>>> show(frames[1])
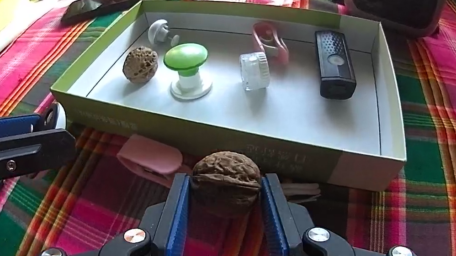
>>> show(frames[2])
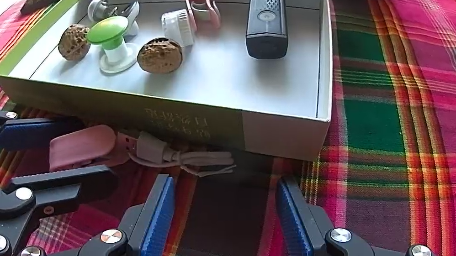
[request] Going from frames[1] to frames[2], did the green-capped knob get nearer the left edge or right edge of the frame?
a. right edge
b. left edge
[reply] b.
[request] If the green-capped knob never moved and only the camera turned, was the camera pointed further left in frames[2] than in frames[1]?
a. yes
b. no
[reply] b.
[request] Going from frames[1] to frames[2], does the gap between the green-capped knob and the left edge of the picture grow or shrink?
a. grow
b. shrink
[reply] b.
